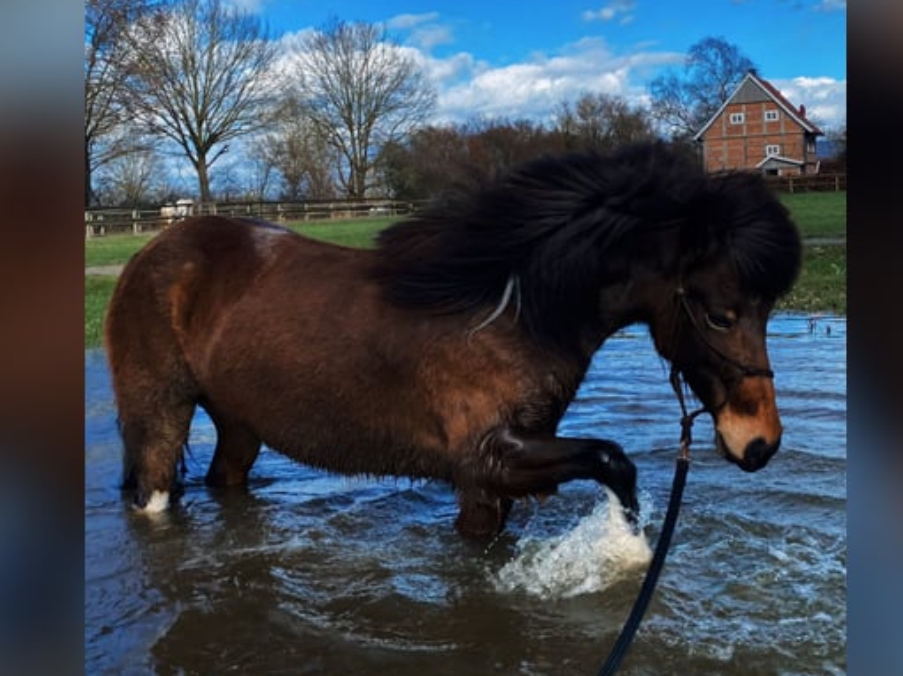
[request] Give an estimate of the overall length of the brown horse. Use meters. Roughly is fine. Use a full sentence.
[reply] The overall length of the brown horse works out to 1.9 meters.
[request] I want to know how far the brown horse is from the camera. Use meters. Roughly is fine. Use a full sentence.
[reply] The brown horse sits 3.3 meters from the camera.
